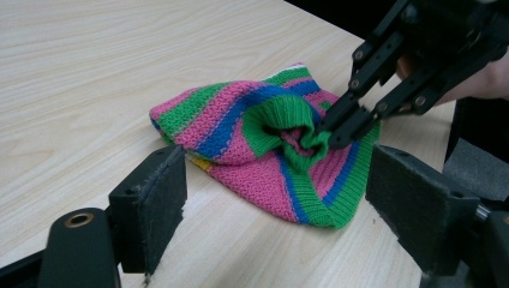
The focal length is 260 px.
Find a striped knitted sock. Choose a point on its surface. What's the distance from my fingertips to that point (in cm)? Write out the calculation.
Where the fingertips would meet: pixel (276, 161), depth ≈ 11.4 cm
Striped knitted sock: pixel (239, 123), depth ≈ 18.1 cm
Ahead = object depth - fingertip depth = 18.1 - 11.4 = 6.7 cm
Right of the fingertips ≈ -2.0 cm
Down from the fingertips ≈ -2.2 cm
Distance = √(ahead² + right² + down²) = √(6.7² + (-2.0)² + (-2.2)²) = 7.3 cm
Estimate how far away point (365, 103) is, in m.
0.30
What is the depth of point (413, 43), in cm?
18.4
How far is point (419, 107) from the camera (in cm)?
16.8
